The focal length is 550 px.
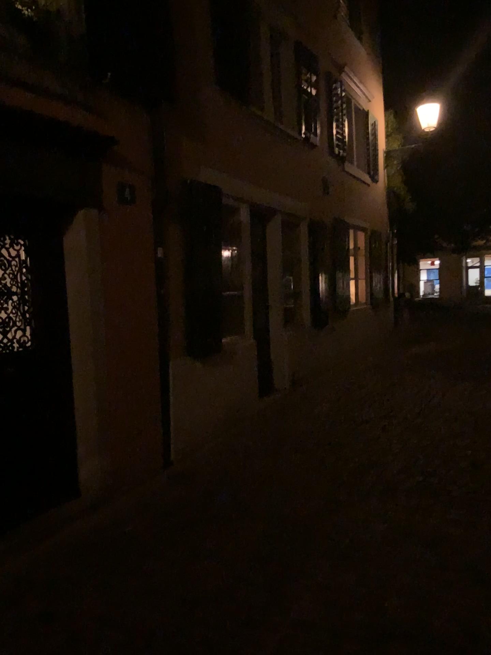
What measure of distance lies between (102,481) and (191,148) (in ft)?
9.44

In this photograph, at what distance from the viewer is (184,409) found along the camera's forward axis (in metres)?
4.71

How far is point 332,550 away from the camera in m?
3.03

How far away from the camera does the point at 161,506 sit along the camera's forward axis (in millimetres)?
3676

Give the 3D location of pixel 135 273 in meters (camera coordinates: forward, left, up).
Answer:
(4.13, 0.82, 0.35)

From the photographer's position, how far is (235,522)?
3.43m

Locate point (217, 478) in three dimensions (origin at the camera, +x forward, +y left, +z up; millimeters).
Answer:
(4117, 204, -1191)

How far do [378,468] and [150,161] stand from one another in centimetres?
296

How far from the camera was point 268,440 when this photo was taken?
4.93m

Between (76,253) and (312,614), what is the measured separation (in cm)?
257

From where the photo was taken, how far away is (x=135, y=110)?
4.15 meters

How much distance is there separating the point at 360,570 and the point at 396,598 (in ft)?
0.91

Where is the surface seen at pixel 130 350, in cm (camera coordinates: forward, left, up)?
(408, 85, -23)

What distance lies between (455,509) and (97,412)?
2412 mm

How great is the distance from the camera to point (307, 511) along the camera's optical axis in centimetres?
352

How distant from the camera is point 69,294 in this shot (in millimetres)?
3676

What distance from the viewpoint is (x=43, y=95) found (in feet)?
10.8
